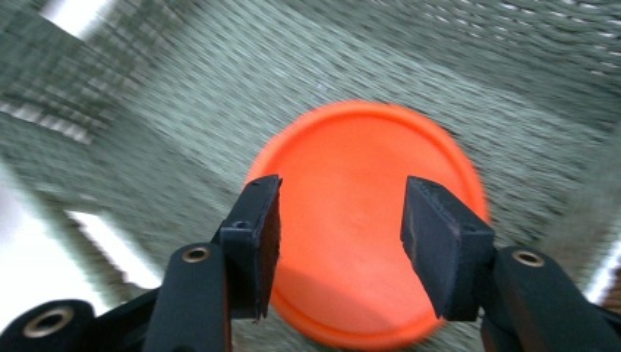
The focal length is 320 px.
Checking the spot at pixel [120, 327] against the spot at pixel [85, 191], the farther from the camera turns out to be the spot at pixel [85, 191].
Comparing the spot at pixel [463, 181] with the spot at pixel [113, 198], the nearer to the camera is the spot at pixel [463, 181].
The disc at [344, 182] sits two hundred fourteen millimetres from the camera.
